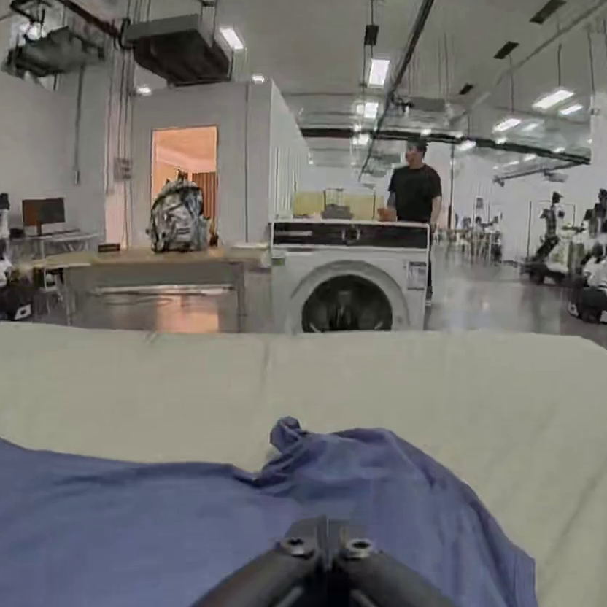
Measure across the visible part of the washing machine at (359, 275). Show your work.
Physical span ≈ 58.0 cm
Endpoints: (272, 275), (427, 275)
Span in the image = 427 - 272 = 155 px
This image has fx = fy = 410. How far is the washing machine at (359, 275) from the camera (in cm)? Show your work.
Depth = focal length × physical span / span in the image = 410 × 58.0 / 155 = 153.4 cm
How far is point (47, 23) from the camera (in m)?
3.570
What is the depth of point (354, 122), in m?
7.866
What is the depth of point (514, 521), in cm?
37.1
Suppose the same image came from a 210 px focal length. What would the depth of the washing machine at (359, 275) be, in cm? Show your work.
Depth = focal length × physical span / span in the image = 210 × 58.0 / 155 = 78.6 cm
